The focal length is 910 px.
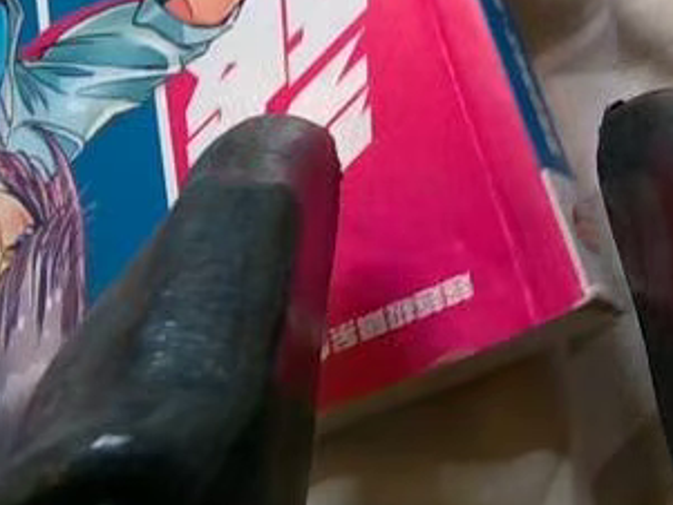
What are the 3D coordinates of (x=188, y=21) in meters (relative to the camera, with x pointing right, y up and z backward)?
(-0.022, 0.035, -0.134)

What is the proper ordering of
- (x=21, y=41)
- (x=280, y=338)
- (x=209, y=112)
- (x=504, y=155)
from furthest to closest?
1. (x=21, y=41)
2. (x=209, y=112)
3. (x=504, y=155)
4. (x=280, y=338)

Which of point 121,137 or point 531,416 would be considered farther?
point 121,137

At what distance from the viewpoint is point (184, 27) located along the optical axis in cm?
13.5

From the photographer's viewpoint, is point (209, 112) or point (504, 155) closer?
point (504, 155)

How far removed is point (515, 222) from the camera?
10.0 centimetres

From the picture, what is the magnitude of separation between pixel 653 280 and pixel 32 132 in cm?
9.7

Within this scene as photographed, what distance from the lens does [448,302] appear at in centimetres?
10.2

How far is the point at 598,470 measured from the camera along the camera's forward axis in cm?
9.9

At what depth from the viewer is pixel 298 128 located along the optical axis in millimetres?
106

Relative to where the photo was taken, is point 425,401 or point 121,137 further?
point 121,137

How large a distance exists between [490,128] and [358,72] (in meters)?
0.022

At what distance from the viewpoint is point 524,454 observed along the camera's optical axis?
0.338 feet

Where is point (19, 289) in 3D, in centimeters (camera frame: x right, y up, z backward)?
(-4.5, -0.5, -13.7)

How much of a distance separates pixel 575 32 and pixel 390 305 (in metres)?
0.042

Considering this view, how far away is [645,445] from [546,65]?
0.048m

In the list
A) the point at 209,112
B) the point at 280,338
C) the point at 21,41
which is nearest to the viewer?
the point at 280,338

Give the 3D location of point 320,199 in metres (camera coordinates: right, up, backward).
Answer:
(-0.002, 0.006, -0.101)

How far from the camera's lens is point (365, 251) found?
4.31 inches

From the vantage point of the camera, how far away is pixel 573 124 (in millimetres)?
107

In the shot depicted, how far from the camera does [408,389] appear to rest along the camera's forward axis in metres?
0.107

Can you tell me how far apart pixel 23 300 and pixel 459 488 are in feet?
0.226
